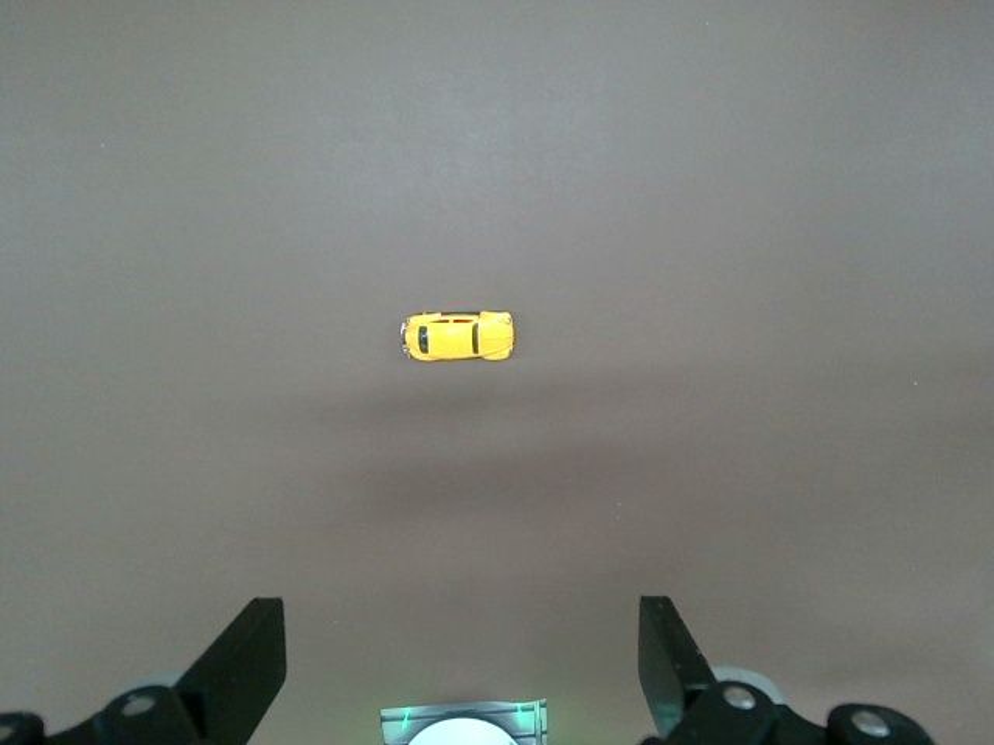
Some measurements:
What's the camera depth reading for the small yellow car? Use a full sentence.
The small yellow car appears at a camera distance of 574 millimetres.
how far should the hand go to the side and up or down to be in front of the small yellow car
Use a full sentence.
Lining up the fingers on the small yellow car means moving them 33 millimetres to the left and 69 millimetres up.
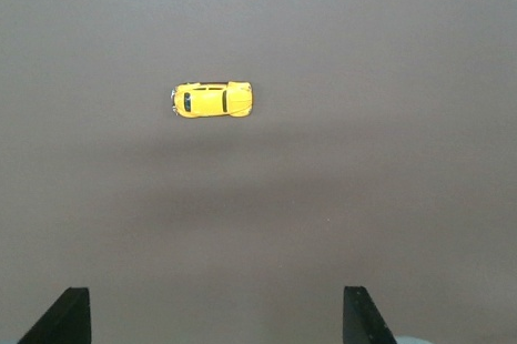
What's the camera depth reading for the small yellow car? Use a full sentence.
The small yellow car appears at a camera distance of 571 millimetres.
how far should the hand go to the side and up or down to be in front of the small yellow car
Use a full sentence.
Lining up the fingers on the small yellow car means moving them 56 millimetres to the left and 69 millimetres up.
